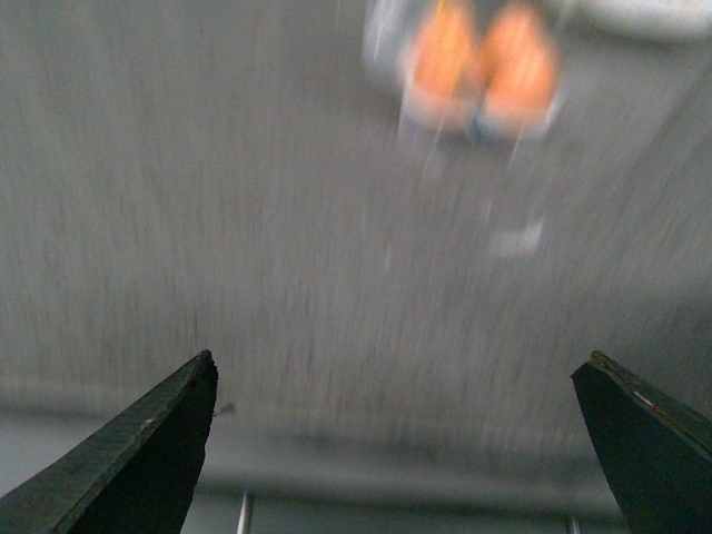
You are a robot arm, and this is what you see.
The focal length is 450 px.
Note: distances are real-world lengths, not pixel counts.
distance from the spot at (72,224) to the spot at (243,55)?
18.8 cm
Estimate the distance between the camera and the spot at (72,224).
22.0 cm
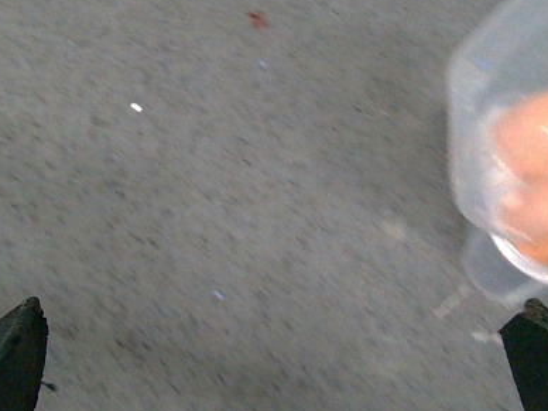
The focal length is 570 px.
distance from the spot at (120,226) to the spot at (338,2)?
21.8 cm
Estimate the distance between the camera and the spot at (120,226).
25.1 cm
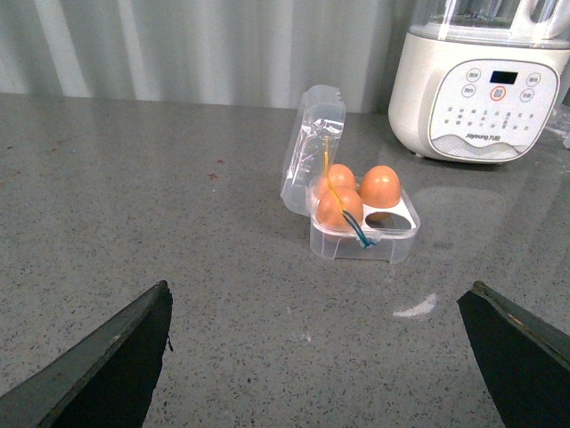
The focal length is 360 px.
distance from the spot at (537,307) to the spot at (511,233)?
11.8 cm
Estimate the distance between the camera and the spot at (537,307).
29.4 cm
